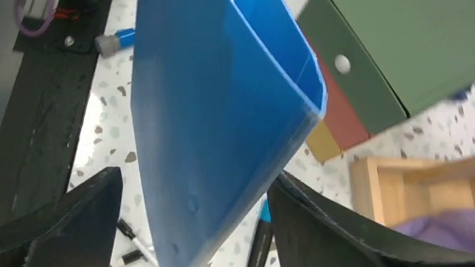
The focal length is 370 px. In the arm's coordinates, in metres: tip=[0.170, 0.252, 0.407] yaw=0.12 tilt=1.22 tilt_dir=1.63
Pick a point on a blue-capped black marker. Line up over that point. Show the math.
Blue-capped black marker: at (261, 238)
Going straight down, the gripper lands at: (178, 196)
Offset right in the picture ≈ 0.158 m
Offset up in the picture ≈ -0.001 m
Picture right, in the arm's axes = (cos(yaw), sin(yaw)) = (cos(0.12), sin(0.12)) = (0.993, 0.120)
Picture up, in the arm's axes = (-sin(yaw), cos(yaw)) = (-0.120, 0.993)
Move = offset right × picture right + offset up × picture up = 0.158 × (0.993, 0.120) + (-0.001) × (-0.120, 0.993) = (0.157, 0.018) m
Goal = tip + move = (0.170, 0.252) + (0.157, 0.018) = (0.327, 0.270) m
Length of the move = √(0.157² + 0.018²) = 0.158 m
Lined up before the move (within 0.02 m)? 0.158 ≥ 0.02, so no
